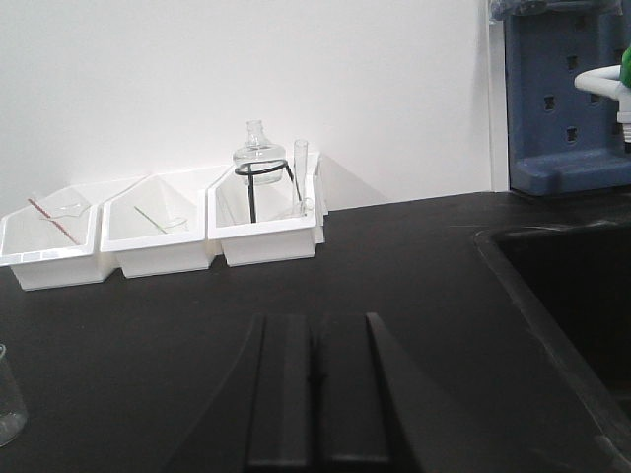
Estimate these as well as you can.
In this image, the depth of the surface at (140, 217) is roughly 31.2 inches.
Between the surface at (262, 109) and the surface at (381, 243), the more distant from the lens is the surface at (262, 109).
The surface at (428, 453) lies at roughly 2.6 inches from the camera.
